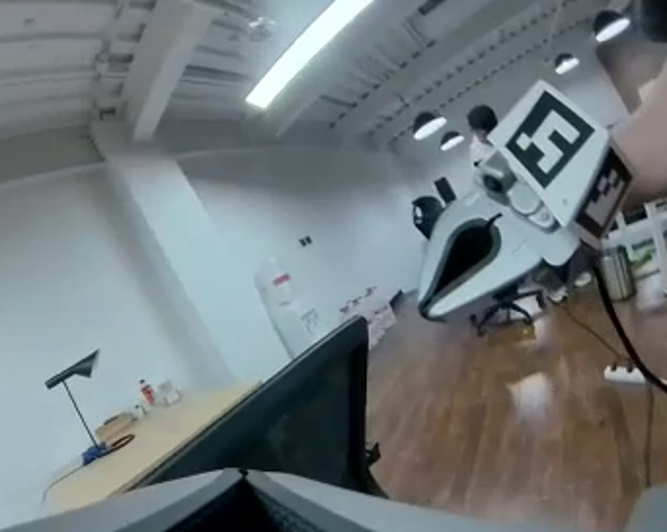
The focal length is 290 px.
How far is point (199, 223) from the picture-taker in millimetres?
2181

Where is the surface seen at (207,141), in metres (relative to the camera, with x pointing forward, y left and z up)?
(2.871, 1.239, 1.374)

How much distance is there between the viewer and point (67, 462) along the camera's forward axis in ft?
3.183

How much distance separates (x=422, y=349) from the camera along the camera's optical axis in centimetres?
266.3

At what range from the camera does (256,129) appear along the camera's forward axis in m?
3.655

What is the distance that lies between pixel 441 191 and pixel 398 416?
326.8 cm

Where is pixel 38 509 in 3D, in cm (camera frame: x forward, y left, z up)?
(70.9, 156.5, -134.1)

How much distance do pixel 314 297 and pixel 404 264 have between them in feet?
9.226

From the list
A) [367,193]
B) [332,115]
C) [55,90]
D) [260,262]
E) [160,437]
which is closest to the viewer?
[160,437]

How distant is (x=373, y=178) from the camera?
6.051 metres

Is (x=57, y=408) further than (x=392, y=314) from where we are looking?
No

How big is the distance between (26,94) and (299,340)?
2871 mm

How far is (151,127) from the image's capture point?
6.555 ft

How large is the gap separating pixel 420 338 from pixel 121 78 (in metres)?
3.444

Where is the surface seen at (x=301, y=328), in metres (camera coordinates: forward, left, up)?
(2.527, 0.267, -0.540)

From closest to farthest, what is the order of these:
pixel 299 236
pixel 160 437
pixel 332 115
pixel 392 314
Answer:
pixel 160 437 < pixel 299 236 < pixel 392 314 < pixel 332 115

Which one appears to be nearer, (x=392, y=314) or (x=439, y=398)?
(x=439, y=398)

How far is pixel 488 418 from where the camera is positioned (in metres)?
1.402

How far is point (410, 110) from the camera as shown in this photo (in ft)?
18.994

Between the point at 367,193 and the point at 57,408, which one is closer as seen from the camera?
the point at 57,408

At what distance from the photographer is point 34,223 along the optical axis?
133.7cm

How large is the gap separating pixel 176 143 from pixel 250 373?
89.45 inches

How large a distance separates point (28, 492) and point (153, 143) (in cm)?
274.6
